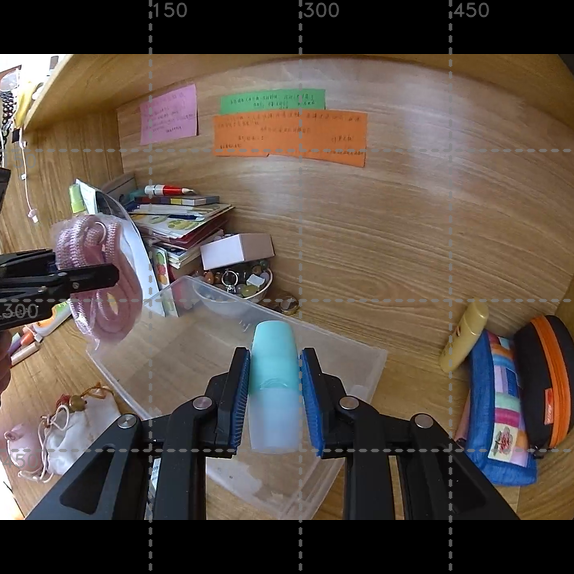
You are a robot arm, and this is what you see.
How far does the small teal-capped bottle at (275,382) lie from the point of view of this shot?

9.9 cm

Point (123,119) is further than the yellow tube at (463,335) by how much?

9.5 cm

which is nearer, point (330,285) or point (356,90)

point (356,90)

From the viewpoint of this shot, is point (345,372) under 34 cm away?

yep

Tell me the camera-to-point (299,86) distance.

21.6 cm

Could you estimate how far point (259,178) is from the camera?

30.7 cm

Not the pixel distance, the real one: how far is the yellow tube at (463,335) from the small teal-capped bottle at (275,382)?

25.2 cm

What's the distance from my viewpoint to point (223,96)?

25.3 cm

